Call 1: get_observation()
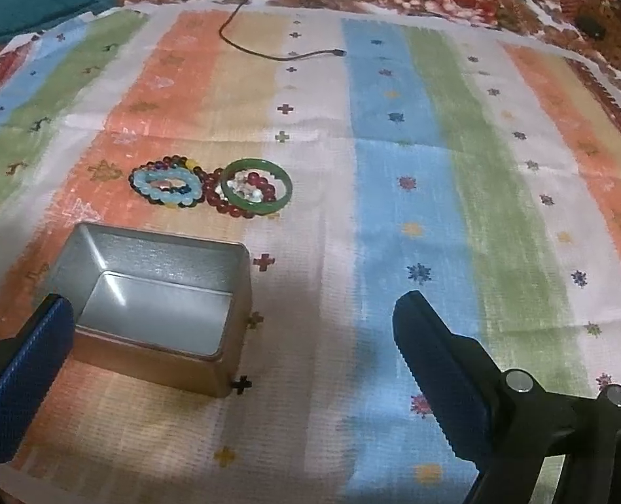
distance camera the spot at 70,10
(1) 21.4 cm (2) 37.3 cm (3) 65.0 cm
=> 3
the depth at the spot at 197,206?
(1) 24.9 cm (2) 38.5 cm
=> 2
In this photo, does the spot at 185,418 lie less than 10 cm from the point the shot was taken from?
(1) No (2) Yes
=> 1
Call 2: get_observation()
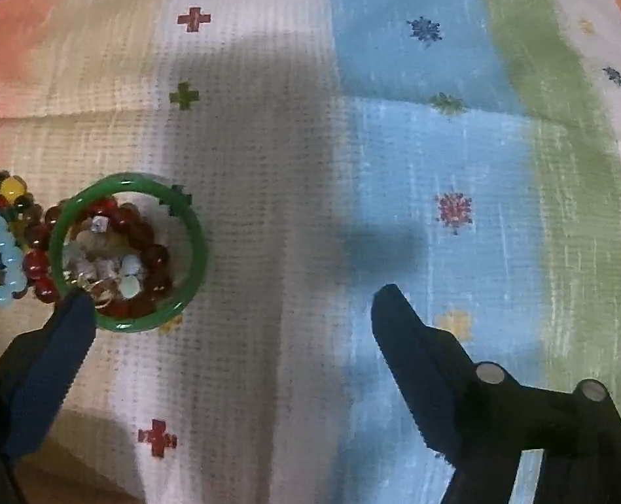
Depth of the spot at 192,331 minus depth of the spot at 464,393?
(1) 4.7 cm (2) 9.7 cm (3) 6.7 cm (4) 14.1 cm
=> 2
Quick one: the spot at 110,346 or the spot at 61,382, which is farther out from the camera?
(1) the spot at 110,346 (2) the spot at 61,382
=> 1
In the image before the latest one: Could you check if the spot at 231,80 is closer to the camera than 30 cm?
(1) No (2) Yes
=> 1
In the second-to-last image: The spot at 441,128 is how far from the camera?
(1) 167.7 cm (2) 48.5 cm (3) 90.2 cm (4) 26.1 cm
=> 2
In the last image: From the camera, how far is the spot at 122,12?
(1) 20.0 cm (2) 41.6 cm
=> 1
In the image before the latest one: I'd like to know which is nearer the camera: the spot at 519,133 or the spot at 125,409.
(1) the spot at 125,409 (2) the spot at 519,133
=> 1
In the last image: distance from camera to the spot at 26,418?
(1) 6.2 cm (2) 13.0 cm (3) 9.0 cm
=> 1
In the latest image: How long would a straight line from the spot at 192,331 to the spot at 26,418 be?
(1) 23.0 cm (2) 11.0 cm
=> 2
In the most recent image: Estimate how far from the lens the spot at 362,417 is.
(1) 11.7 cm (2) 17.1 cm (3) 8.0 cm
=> 2
